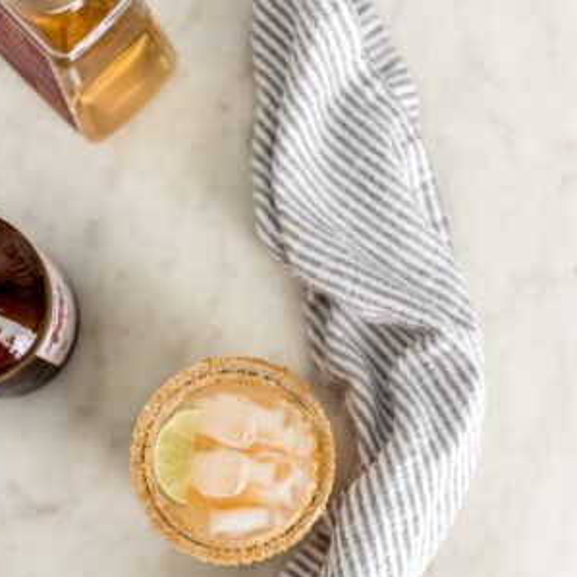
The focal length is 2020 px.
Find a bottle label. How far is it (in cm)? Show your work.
Position in the image: (58, 317)
Edge pixels: (53, 261), (58, 365)
Size in pixels = sqrt((58 - 53)^2 + (365 - 261)^2) = 104 px
Actual size: about 4.9 cm
Distance from the camera = focal length * actual size / size in pixels = 2020 * 4.9 / 104 = 95.2 cm
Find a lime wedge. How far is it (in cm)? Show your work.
Position in the image: (176, 454)
Edge pixels: (170, 498), (184, 410)
Size in pixels = sqrt((184 - 170)^2 + (498 - 410)^2) = 89 px
Actual size: about 4.2 cm
Distance from the camera = focal length * actual size / size in pixels = 2020 * 4.2 / 89 = 95.3 cm
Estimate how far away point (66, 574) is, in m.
0.996
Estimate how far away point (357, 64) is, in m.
0.970
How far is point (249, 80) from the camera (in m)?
1.000
